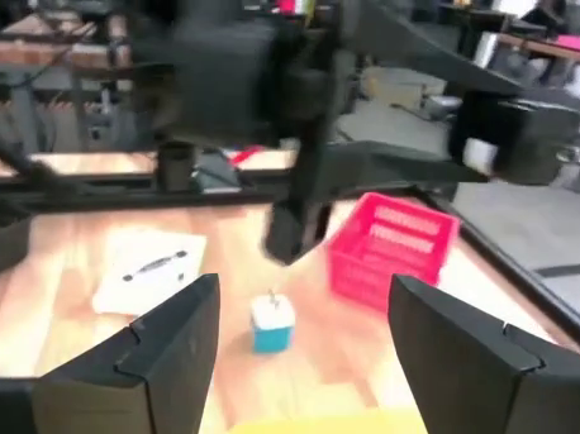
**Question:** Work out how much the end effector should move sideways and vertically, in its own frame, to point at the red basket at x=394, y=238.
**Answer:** Right by 5.5 in, down by 5.5 in

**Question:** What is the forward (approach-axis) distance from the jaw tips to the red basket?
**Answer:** 14.8 in

